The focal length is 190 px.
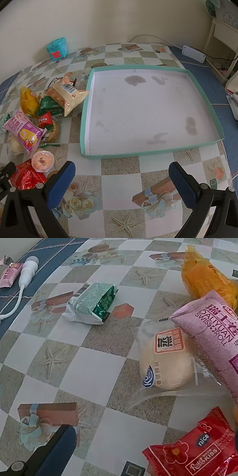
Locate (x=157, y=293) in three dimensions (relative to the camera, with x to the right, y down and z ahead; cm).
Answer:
(5.4, -9.5, 26.6)

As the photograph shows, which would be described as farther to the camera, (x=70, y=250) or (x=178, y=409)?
(x=70, y=250)

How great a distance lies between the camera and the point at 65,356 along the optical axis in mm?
242

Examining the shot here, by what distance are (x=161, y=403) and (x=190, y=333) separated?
8.0 centimetres

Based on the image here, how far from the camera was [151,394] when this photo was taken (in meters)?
0.189

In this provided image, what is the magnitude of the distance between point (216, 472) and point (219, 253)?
0.383 m

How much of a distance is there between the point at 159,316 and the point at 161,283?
2.86 inches

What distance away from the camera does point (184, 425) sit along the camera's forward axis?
164 millimetres

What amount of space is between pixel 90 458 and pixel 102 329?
0.160m

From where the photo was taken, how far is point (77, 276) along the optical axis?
1.122 ft

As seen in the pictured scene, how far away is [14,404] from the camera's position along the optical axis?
0.226 meters

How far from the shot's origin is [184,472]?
0.109 metres

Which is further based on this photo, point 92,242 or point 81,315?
point 92,242

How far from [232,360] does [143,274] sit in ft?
0.750

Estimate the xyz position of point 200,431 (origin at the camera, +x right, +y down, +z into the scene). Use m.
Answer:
(0.060, 0.056, 0.123)

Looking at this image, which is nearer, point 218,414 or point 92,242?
point 218,414

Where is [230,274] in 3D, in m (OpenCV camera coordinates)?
(0.184, -0.150, 0.261)

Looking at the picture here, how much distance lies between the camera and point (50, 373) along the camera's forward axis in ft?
0.772

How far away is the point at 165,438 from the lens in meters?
0.163

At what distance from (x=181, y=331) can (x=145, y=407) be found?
83 millimetres

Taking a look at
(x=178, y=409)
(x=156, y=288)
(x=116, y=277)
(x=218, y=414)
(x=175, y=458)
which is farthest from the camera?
(x=116, y=277)

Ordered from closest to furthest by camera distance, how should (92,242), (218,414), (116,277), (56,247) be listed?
(218,414), (116,277), (92,242), (56,247)

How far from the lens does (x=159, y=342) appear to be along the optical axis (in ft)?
0.550
